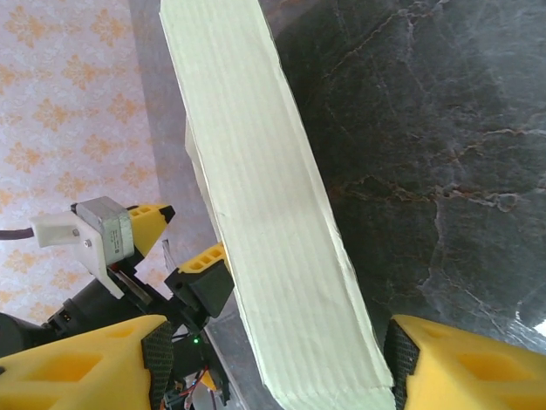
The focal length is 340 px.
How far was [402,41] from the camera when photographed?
11.8 centimetres

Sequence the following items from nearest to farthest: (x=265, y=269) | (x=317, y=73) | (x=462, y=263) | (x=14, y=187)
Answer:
(x=265, y=269) < (x=462, y=263) < (x=317, y=73) < (x=14, y=187)

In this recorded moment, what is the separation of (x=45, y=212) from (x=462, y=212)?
0.762 m

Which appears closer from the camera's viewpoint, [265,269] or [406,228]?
[265,269]

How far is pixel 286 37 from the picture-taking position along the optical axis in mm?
180

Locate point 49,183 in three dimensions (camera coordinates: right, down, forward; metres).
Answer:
(-0.433, -0.041, 0.658)

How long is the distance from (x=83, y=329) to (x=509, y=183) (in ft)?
0.975

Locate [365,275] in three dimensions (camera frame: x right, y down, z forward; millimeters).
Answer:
(45, 34, 166)

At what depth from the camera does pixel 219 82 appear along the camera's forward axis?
104mm

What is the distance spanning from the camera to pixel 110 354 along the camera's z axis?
0.224 feet

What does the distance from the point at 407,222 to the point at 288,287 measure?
0.070 meters

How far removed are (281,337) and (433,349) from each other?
0.036 metres

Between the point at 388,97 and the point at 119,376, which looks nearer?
the point at 119,376

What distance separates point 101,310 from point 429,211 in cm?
26.3

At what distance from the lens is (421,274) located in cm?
13.4

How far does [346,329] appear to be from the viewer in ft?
0.267

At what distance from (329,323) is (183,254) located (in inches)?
22.04

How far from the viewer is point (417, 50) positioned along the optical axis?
114mm

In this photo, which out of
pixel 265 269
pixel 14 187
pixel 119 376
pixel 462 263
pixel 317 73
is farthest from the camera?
pixel 14 187

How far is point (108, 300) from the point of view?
280mm

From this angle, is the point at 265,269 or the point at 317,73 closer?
the point at 265,269

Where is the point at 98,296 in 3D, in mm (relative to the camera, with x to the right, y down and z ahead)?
(-144, 75, 281)

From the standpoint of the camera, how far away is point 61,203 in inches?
26.84
